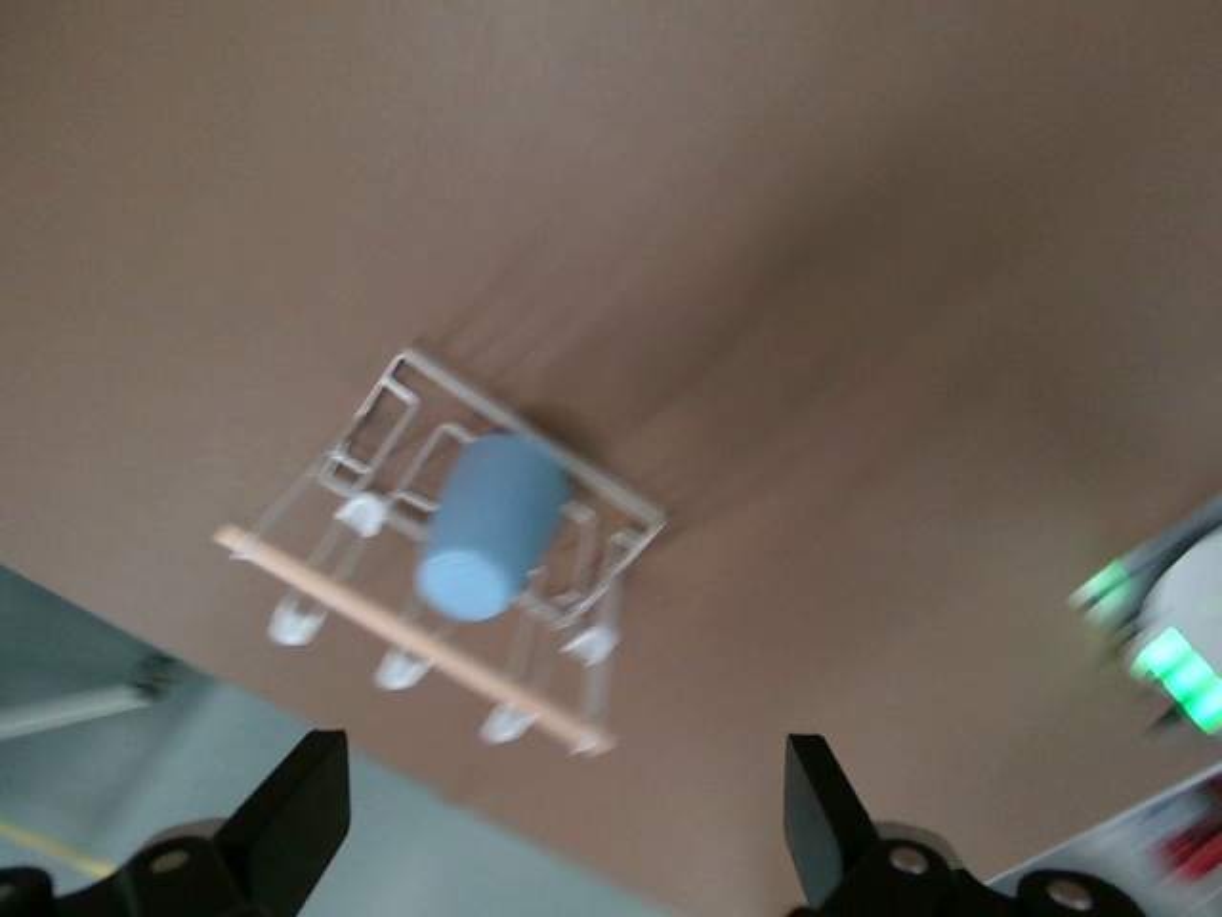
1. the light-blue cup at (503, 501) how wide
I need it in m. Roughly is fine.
0.07m
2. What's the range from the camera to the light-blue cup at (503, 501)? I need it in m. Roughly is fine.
It's 0.45m away.
